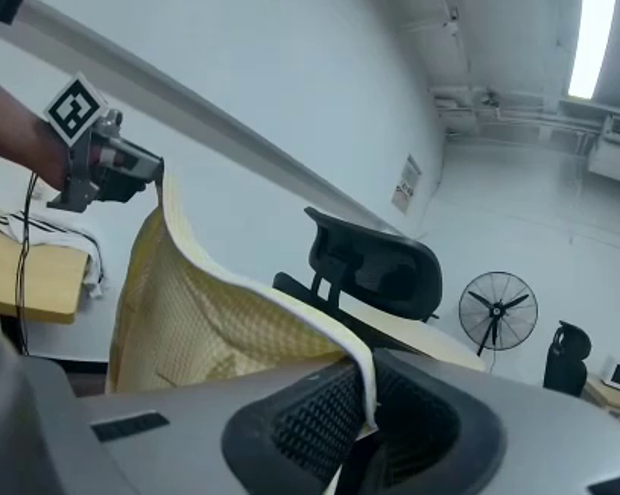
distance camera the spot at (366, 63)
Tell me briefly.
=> The estimated depth of the spot at (366, 63) from the camera is 1.401 m.
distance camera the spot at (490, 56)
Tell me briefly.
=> The estimated depth of the spot at (490, 56) from the camera is 1.355 m.
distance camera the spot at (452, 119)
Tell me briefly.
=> The estimated depth of the spot at (452, 119) from the camera is 2.256 m.
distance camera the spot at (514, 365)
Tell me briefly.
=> The estimated depth of the spot at (514, 365) from the camera is 1.670 m.
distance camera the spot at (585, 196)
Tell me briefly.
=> The estimated depth of the spot at (585, 196) from the camera is 1.345 m.
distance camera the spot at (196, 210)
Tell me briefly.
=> The estimated depth of the spot at (196, 210) from the camera is 1.252 m.
